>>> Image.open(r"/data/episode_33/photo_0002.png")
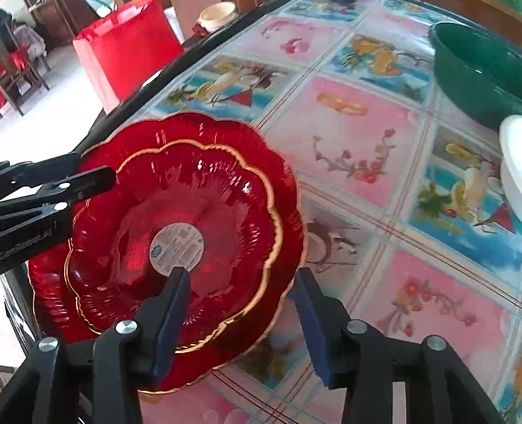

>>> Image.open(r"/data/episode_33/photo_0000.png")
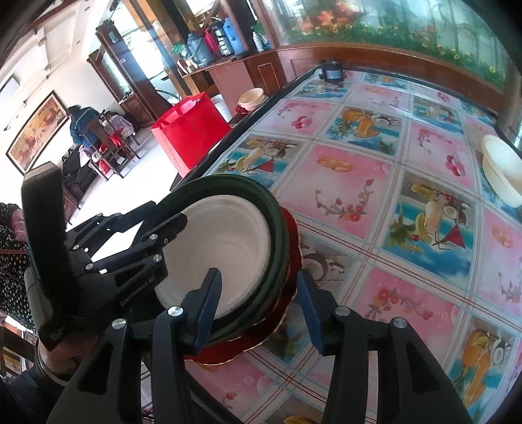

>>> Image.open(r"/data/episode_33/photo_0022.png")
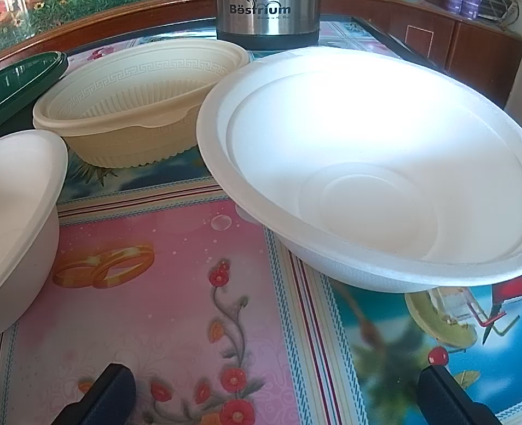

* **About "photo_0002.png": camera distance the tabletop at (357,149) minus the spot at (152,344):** 16 centimeters
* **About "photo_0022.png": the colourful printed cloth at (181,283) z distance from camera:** 15 centimeters
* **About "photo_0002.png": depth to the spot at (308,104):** 26 centimeters
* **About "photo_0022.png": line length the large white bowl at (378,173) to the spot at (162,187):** 13 centimeters
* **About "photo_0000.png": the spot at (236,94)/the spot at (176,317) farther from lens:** the spot at (236,94)
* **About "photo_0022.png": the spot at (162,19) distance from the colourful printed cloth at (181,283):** 114 centimeters
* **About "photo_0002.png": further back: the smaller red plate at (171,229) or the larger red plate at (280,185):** the smaller red plate
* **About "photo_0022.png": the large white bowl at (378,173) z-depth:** 18 centimeters
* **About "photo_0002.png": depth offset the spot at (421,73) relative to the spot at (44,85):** -166 centimeters
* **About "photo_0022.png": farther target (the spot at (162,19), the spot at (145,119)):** the spot at (162,19)
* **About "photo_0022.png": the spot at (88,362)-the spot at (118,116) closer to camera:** the spot at (88,362)
